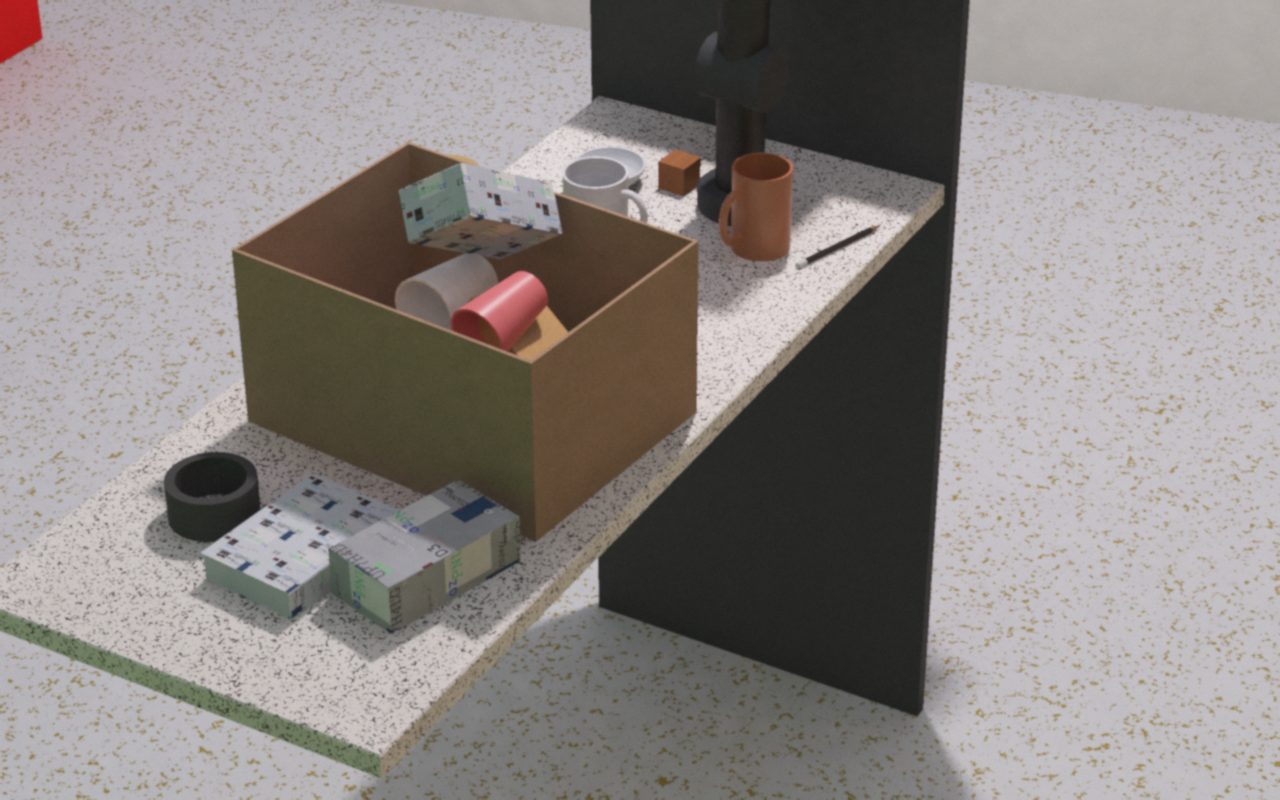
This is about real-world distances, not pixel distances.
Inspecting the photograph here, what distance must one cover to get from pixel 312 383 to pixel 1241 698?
1.673m

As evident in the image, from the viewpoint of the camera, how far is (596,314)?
2918mm

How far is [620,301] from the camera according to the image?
294.7cm

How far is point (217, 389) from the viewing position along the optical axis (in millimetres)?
4804

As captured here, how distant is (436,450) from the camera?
9.794ft

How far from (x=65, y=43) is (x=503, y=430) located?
10.793 feet

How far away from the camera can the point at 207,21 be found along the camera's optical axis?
6.011 metres

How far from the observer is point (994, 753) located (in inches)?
157.58

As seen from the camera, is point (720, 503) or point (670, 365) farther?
point (720, 503)

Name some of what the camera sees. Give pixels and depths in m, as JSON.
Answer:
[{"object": "box", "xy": [480, 211], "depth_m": 2.997}, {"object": "book", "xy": [291, 545], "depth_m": 2.897}]

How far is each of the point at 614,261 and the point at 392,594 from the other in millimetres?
520

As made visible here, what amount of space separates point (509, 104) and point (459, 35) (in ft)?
1.109

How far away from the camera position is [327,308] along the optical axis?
298.3 cm

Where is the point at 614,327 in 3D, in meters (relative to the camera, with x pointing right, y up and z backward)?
(-0.027, 0.076, -2.954)

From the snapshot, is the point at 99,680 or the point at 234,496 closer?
the point at 234,496

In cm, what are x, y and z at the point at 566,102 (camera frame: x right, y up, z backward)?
(-14.8, 59.7, -569.1)

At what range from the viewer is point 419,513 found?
2901 millimetres

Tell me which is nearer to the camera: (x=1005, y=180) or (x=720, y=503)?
(x=720, y=503)
